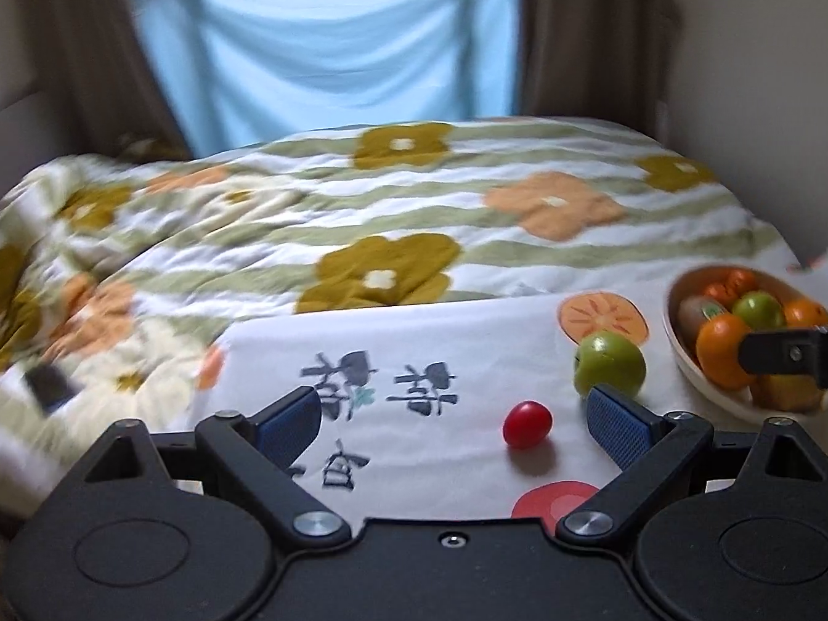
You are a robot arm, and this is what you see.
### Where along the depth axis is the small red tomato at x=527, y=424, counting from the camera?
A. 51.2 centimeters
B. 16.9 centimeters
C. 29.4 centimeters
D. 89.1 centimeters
C.

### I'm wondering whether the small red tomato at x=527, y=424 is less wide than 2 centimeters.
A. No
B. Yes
A.

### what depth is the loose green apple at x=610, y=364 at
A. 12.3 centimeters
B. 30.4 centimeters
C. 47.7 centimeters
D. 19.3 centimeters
B.

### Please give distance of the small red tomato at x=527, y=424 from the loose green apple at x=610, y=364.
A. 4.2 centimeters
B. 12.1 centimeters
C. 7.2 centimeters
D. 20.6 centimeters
C.

